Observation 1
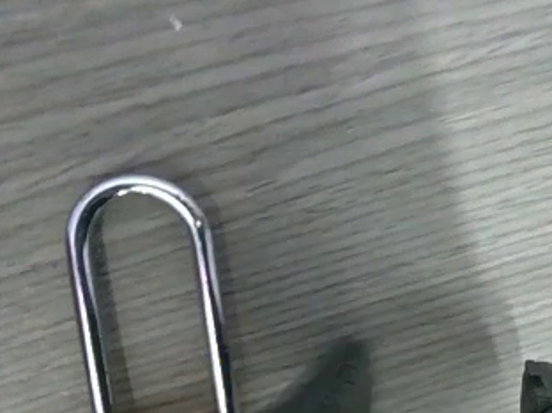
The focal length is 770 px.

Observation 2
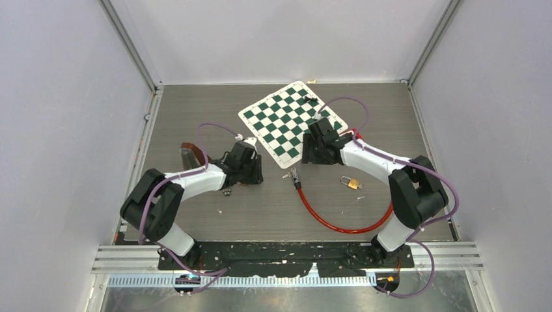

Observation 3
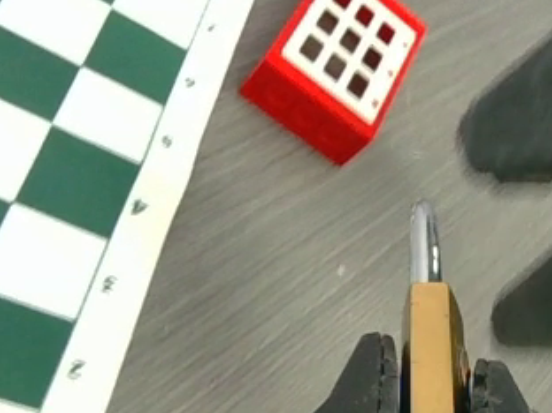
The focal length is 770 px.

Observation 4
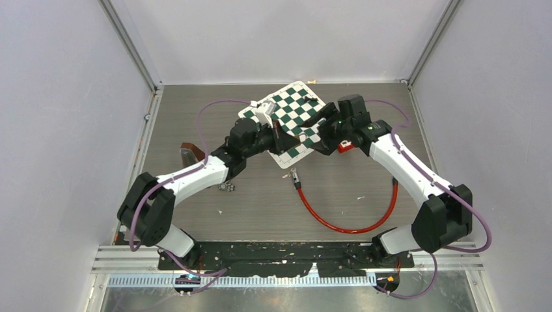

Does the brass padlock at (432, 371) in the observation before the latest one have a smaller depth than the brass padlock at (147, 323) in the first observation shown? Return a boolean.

True

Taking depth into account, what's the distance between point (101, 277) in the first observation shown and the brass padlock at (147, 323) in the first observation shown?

1 centimeter

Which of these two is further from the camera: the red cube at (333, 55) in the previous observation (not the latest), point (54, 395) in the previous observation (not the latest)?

The red cube at (333, 55) in the previous observation (not the latest)

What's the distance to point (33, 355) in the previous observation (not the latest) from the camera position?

31 centimeters

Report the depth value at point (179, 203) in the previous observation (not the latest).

36 centimeters

